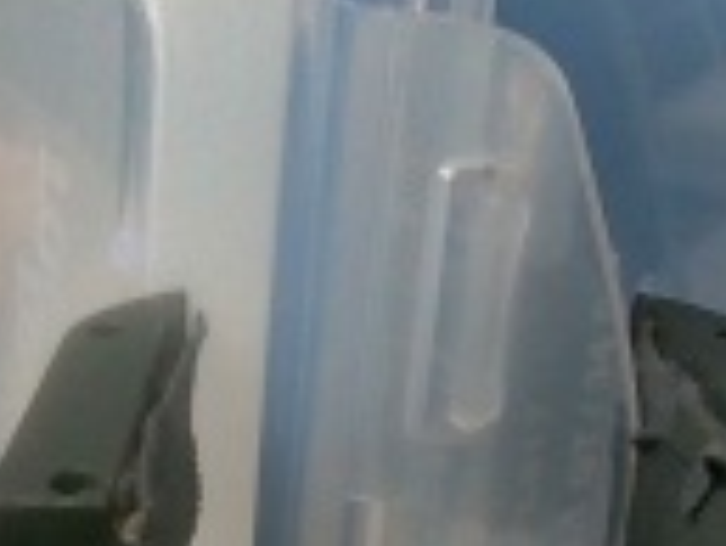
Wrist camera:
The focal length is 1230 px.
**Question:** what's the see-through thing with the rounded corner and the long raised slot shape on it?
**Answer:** it looks like a piece of clear plastic, maybe a lid clip or flap on a container.

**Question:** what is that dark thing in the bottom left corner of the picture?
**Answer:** it's one of the gripper's fingers, dark grey with a rough-looking inner edge.

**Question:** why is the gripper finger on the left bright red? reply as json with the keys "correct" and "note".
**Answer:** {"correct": false, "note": "the left gripper finger isn't bright red, it's dark grey"}

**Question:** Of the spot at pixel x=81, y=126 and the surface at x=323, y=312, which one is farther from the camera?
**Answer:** The spot at pixel x=81, y=126.

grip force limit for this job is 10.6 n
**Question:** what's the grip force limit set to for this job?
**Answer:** the grip force limit is set to 10.6 n.

